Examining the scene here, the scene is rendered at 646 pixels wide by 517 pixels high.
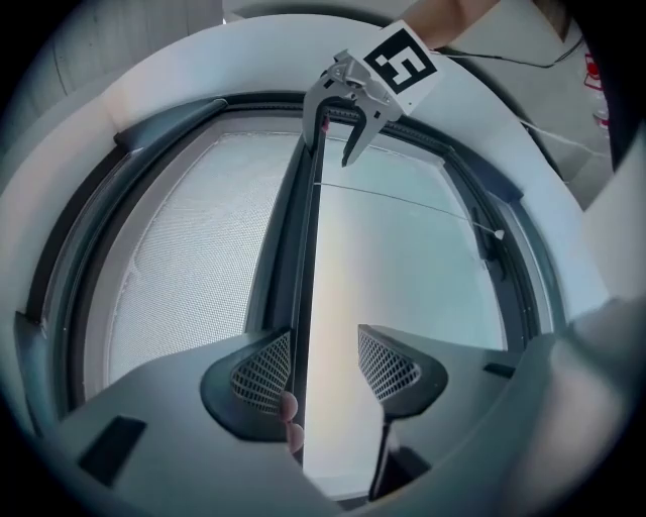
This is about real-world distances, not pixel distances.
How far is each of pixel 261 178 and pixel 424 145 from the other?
1.687 ft

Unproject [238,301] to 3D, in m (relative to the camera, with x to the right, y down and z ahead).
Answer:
(-0.111, 0.060, 0.183)

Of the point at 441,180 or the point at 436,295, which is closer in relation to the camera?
the point at 436,295

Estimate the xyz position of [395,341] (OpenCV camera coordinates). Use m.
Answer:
(0.037, 0.044, 0.068)

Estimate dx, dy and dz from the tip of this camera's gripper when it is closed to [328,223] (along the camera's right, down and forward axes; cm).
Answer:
(0.2, -10.8, 14.1)

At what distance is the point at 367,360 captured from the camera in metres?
0.09

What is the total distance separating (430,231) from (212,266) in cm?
40.1

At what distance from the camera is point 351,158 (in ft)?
0.67

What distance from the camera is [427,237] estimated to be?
0.27m

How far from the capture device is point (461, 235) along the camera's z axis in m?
0.29

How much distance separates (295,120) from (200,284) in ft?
1.57

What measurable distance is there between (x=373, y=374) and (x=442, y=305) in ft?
0.70

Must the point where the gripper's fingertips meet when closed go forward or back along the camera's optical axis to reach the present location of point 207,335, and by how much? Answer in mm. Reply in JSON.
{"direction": "forward", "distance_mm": 47}

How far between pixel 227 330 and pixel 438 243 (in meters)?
0.39

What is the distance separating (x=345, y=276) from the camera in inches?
8.41

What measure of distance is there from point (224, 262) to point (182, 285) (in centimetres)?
7.7

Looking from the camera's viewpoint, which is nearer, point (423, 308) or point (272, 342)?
point (272, 342)

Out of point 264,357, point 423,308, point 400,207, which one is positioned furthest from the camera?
point 400,207

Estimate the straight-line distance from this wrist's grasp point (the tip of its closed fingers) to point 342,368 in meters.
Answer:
0.09

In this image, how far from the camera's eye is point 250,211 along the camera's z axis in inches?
9.53

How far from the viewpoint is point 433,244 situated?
0.26m

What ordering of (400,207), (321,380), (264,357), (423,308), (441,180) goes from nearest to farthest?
(264,357) → (321,380) → (423,308) → (400,207) → (441,180)

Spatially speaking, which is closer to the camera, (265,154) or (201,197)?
(201,197)

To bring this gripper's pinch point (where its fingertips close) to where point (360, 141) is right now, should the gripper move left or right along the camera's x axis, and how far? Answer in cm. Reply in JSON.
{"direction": "right", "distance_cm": 4.6}

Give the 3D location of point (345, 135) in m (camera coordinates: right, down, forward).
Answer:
(0.070, -0.369, 0.391)

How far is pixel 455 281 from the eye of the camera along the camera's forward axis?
0.23 m

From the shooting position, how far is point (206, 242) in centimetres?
21.0
